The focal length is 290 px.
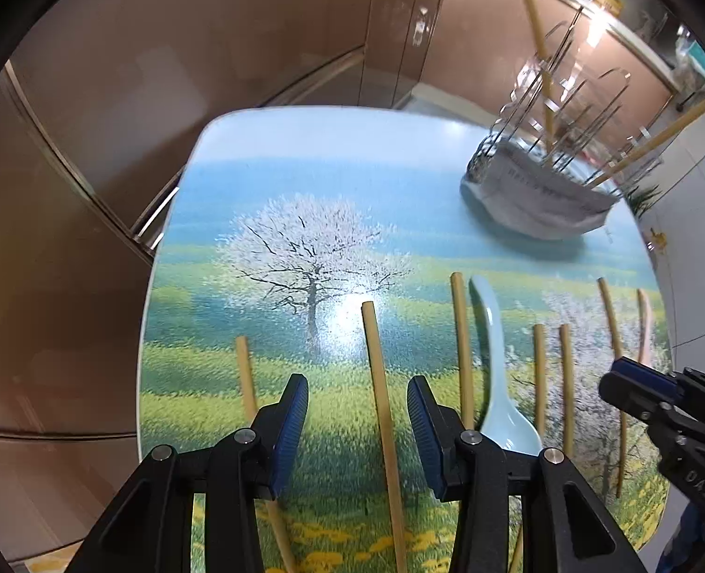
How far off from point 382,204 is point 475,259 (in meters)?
0.085

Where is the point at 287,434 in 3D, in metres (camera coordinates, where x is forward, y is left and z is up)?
(0.078, 0.020, -0.045)

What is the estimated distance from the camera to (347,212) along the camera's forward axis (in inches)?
8.37

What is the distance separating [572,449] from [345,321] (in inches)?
8.52

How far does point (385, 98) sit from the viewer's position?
73.2cm

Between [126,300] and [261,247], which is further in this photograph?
[126,300]

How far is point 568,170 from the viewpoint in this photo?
0.152 m

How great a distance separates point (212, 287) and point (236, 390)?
0.233 ft

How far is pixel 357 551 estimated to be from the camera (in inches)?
4.84

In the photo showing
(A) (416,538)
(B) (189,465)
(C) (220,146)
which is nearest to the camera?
(B) (189,465)

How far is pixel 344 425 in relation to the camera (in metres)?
0.156

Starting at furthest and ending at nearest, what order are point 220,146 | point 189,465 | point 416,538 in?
point 220,146, point 416,538, point 189,465

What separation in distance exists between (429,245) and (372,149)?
0.109 m

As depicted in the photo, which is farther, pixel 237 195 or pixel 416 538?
pixel 237 195

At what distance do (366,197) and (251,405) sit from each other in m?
0.171

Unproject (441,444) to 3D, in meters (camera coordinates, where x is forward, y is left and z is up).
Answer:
(0.071, -0.026, -0.045)

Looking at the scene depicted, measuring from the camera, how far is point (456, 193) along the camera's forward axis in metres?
0.232

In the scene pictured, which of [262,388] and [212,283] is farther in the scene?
[212,283]

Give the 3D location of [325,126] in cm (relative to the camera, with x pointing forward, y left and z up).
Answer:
(25.1, 2.7, 15.8)

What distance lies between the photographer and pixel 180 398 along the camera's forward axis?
0.495 feet

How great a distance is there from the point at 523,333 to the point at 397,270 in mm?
109

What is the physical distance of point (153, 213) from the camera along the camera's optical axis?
0.246m

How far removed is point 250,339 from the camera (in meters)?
0.171
